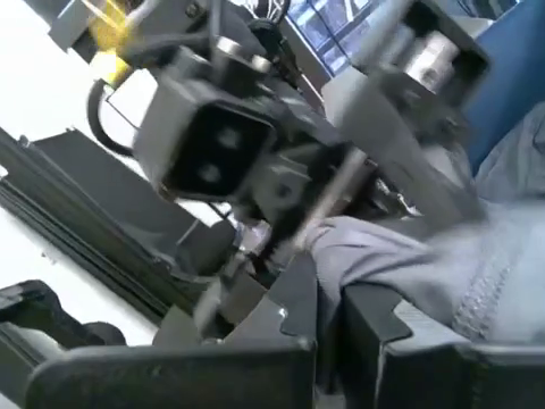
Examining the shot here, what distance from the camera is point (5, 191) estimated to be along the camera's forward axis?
253.7cm

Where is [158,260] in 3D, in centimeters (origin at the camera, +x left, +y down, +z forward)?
(19.4, 9.6, 64.6)

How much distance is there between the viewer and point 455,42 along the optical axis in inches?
5.46

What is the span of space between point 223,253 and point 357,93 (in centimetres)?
221.8

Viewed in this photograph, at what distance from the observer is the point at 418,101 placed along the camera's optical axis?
0.441 ft

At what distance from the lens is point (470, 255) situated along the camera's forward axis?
0.100 metres

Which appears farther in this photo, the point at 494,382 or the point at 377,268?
the point at 377,268

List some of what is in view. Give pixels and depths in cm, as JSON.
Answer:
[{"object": "grey garment", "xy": [348, 252], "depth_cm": 9.5}]

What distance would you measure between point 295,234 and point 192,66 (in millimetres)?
84

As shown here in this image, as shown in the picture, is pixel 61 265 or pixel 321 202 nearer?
pixel 321 202

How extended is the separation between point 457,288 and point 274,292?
49mm

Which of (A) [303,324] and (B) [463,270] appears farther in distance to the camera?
(B) [463,270]

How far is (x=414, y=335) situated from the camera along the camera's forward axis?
6.0 centimetres

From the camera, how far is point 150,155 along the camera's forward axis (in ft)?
0.509

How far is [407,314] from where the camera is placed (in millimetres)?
68

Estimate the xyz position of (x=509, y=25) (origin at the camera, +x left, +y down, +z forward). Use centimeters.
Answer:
(-32.1, -24.3, 47.8)

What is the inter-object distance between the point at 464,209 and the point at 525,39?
0.514 metres

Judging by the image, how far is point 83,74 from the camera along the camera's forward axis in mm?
3142
